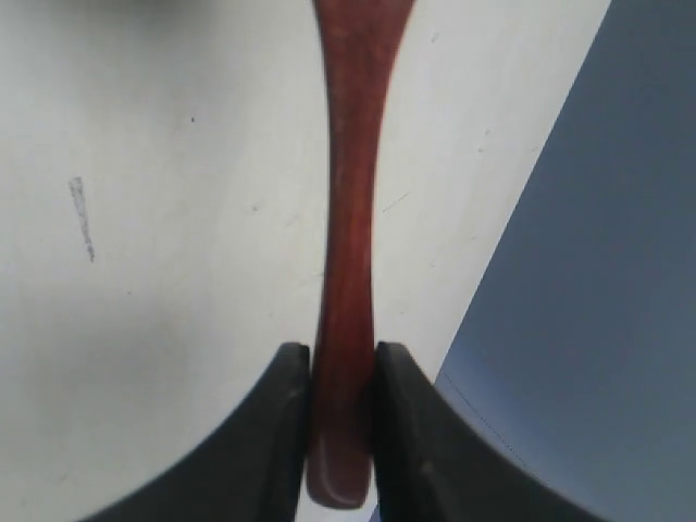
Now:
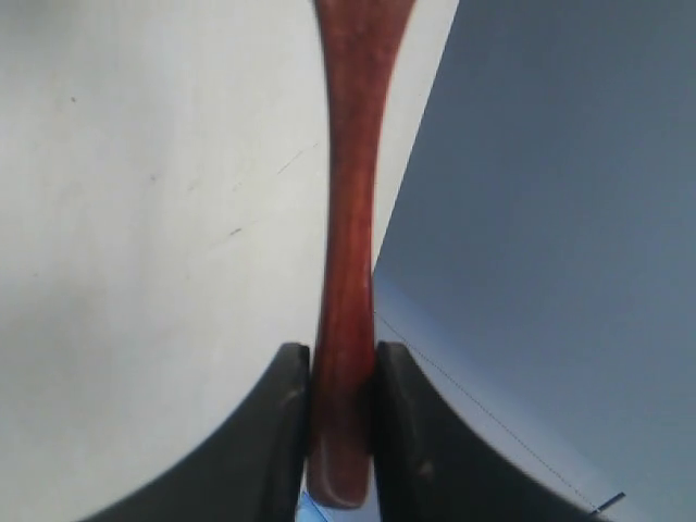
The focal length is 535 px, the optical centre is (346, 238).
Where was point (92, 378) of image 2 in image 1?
[162, 408]
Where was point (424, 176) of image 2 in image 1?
[517, 245]
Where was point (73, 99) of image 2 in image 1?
[194, 123]
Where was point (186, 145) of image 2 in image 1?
[291, 181]
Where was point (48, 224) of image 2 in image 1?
[150, 244]
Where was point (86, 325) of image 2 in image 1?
[166, 352]
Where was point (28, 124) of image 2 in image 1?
[149, 143]
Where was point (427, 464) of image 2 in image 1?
on the gripper
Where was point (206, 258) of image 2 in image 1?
[290, 299]
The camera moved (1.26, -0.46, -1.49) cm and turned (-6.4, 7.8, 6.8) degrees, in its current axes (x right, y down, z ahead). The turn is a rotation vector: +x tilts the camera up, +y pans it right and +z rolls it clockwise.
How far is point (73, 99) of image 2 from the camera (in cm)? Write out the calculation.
In image 1: (194, 123)
Lens distortion: small
With the camera's turn undone = (194, 123) rotated by (6.4, -7.8, -6.8) degrees = (88, 76)
Disparity in y = 76 - 99 = -23 px
Pixels from centre = 76 - 238 = -162 px
Depth = (focal length * move down - pixels from centre * move ahead) / disparity = (535 * (-0.46) - (-162) * (-1.49)) / (-23) = (-246.1 - 241.38) / (-23) = -487.48 / (-23) = 21.2 cm
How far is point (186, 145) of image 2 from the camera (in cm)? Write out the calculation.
In image 1: (291, 181)
Lens distortion: small
With the camera's turn undone = (291, 181) rotated by (6.4, -7.8, -6.8) degrees = (204, 129)
Disparity in x = 204 - 186 = 18 px
Pixels from centre = 204 - 346 = -142 px
Depth = (focal length * move right - pixels from centre * move ahead) / disparity = (535 * 1.26 - (-142) * (-1.49)) / 18 = (674.1 - 211.58) / 18 = 462.52 / 18 = 25.7 cm
